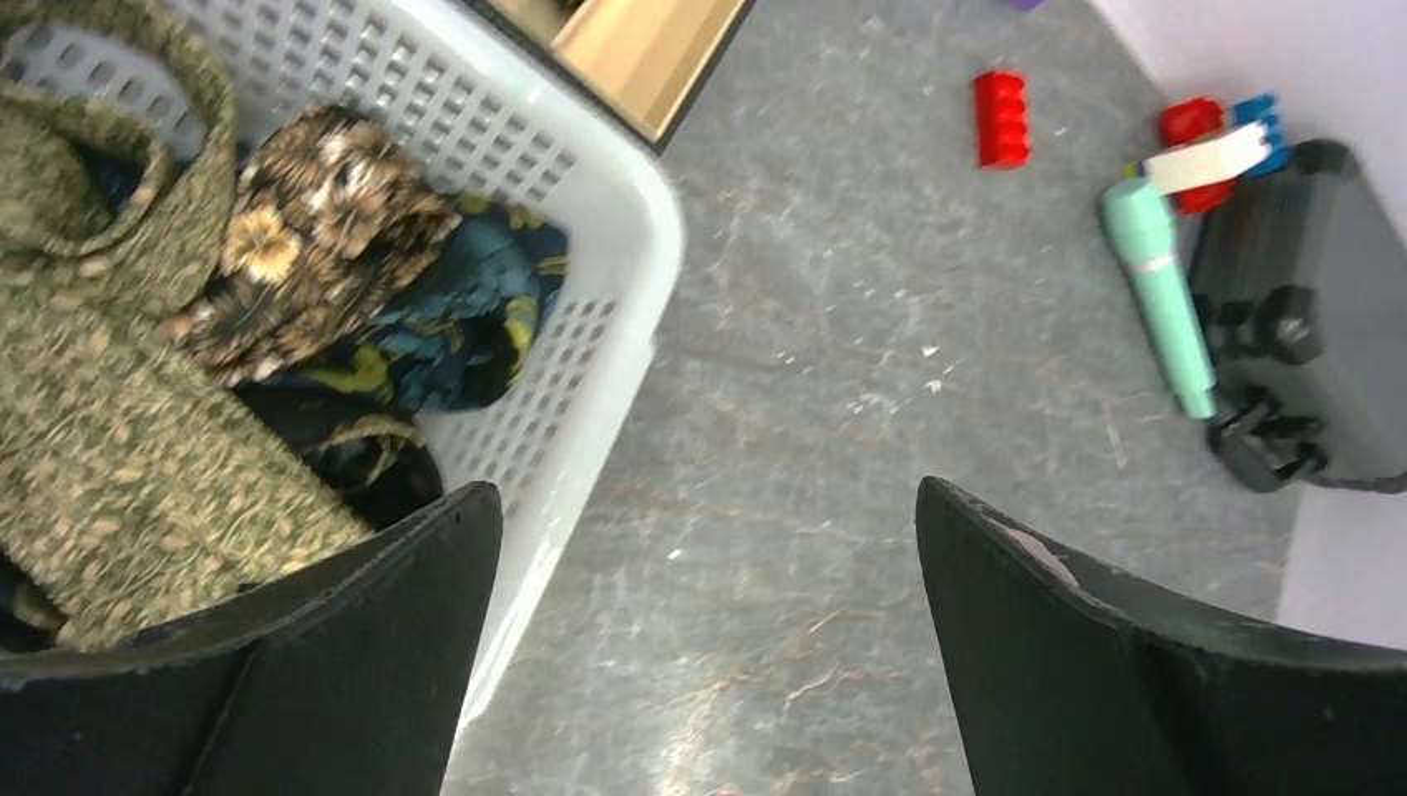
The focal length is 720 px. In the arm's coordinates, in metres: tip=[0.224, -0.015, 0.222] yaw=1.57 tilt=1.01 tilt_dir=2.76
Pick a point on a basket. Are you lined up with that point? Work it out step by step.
Basket: pixel (407, 58)
Where the gripper would land, going straight down: (535, 459)
Offset right in the image ≈ -0.042 m
Offset up in the image ≈ 0.137 m
Image right, in the arm's axes = (cos(yaw), sin(yaw)) = (cos(1.57), sin(1.57)) = (0.001, 1.000)
Image up, in the arm's axes = (-sin(yaw), cos(yaw)) = (-1.000, 0.001)
Move = offset right × image right + offset up × image up = -0.042 × (0.001, 1.000) + 0.137 × (-1.000, 0.001) = (-0.137, -0.042) m
Target = tip + move = (0.224, -0.015) + (-0.137, -0.042) = (0.087, -0.057) m
Length of the move = √((-0.137)² + (-0.042)²) = 0.143 m
Lined up (within 0.02 m)? 0.143 ≥ 0.02, so no
